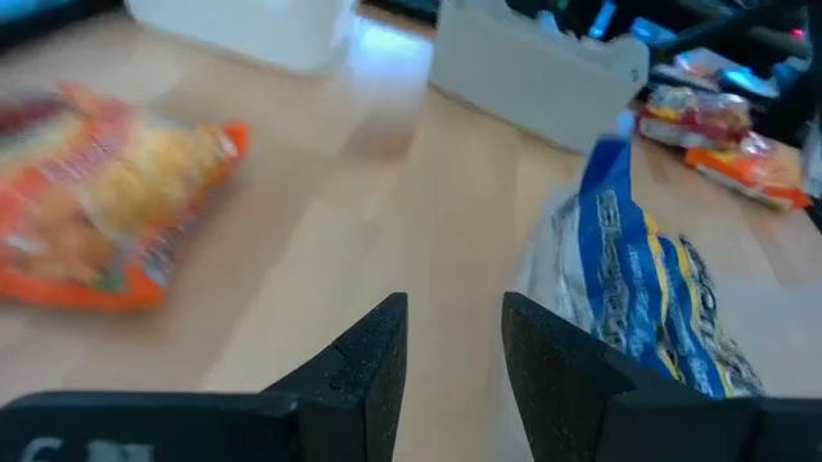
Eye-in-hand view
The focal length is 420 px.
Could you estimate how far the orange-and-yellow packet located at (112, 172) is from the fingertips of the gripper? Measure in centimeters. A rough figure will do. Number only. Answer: 18
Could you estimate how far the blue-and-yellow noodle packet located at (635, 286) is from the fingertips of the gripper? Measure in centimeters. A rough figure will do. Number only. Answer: 8
